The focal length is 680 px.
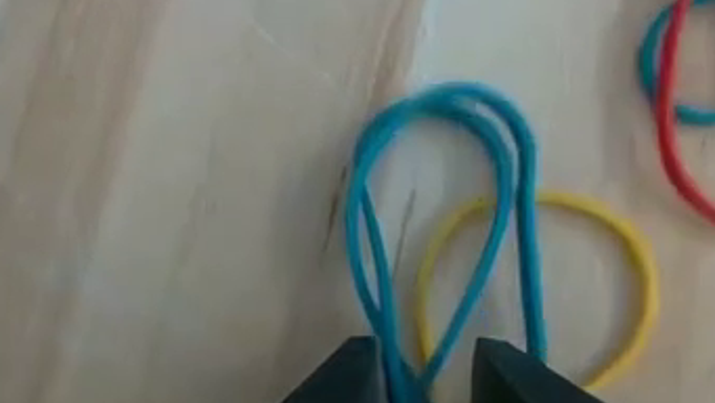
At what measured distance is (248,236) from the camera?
0.11m

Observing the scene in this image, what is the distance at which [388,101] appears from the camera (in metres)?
0.12

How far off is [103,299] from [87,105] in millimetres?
33

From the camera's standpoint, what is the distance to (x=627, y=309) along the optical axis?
0.12m

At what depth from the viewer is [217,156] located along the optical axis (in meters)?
0.12

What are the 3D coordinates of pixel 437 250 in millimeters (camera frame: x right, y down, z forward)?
(14, 9, 117)

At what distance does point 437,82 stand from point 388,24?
1.4cm

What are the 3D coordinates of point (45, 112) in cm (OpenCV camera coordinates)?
(-5.2, -1.5, 11.7)

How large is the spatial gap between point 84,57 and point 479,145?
7.0 cm

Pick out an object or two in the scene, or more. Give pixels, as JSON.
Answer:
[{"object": "blue band", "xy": [508, 198]}, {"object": "yellow band", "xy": [625, 282]}]

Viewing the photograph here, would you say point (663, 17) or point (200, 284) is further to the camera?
point (663, 17)

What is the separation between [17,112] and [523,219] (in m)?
0.09

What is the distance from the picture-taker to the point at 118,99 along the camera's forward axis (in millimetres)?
119

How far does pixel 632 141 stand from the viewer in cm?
12.6

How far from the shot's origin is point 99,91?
0.12 metres

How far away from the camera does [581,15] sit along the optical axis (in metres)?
0.13
